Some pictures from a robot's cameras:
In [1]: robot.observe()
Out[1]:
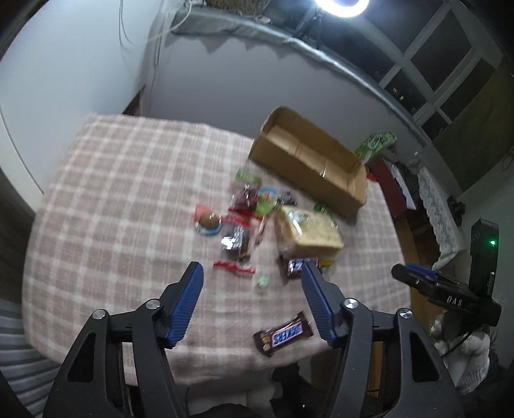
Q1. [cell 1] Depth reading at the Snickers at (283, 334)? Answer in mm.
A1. 225

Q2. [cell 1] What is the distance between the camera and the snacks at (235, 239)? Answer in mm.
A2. 267

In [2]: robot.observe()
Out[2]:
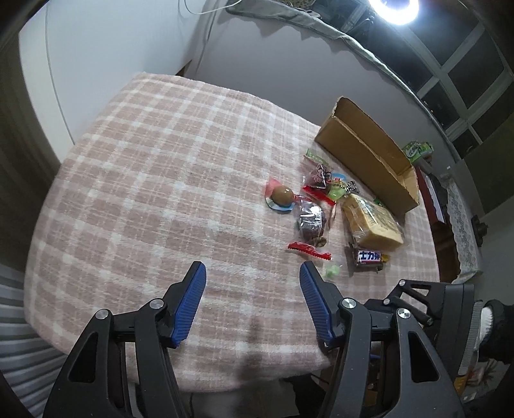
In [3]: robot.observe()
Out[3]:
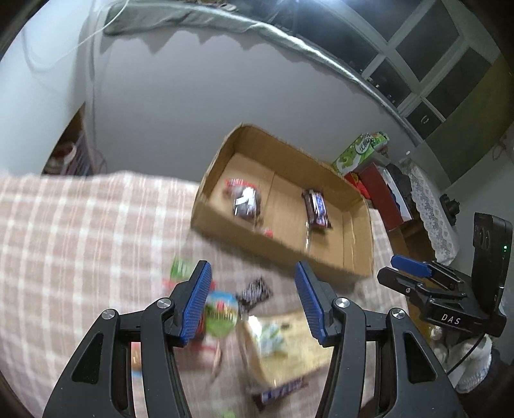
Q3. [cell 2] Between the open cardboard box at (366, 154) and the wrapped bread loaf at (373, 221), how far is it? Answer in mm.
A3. 128

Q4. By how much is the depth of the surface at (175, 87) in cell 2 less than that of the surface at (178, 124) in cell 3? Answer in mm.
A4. 325

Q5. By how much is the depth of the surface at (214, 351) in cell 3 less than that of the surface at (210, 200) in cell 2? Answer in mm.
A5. 52

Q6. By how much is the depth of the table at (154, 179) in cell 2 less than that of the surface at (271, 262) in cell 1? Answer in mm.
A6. 88

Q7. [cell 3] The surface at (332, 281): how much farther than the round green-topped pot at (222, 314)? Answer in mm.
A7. 78

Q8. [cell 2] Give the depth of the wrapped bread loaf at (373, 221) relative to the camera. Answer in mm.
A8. 244

